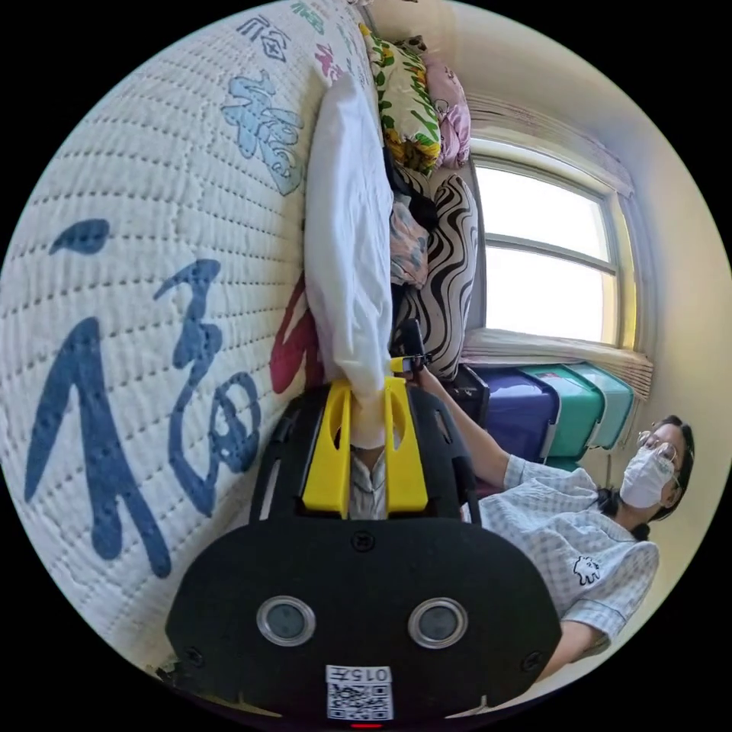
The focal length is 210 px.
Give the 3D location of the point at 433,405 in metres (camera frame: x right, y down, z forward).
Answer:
(0.030, 0.015, 0.098)

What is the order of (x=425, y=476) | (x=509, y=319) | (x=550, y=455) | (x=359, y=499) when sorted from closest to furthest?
(x=425, y=476)
(x=359, y=499)
(x=550, y=455)
(x=509, y=319)

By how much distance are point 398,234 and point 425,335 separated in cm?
32.9

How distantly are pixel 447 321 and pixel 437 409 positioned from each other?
0.671 m

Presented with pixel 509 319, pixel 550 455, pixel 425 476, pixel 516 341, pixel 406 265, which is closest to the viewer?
pixel 425 476

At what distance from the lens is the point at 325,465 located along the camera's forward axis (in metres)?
0.073

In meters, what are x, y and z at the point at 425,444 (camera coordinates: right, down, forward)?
(0.022, 0.028, 0.080)

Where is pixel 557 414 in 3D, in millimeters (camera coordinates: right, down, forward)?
(827, 182, 725)

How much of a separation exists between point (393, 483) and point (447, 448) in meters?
0.026

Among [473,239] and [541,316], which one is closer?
[473,239]

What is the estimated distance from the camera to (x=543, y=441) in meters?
0.761

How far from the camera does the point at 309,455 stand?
7.6cm

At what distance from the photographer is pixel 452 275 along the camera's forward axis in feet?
2.252

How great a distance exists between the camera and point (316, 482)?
2.65 inches

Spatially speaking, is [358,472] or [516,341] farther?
[516,341]

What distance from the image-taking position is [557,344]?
1.070 meters

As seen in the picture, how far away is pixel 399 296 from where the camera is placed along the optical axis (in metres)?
0.770

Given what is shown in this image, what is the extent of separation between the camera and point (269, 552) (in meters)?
0.041

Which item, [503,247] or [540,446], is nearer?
[540,446]

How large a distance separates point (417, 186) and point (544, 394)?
1139 millimetres

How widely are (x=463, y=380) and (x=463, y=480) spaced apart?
0.859 meters

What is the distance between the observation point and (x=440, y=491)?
63 millimetres

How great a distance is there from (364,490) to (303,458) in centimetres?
32.2
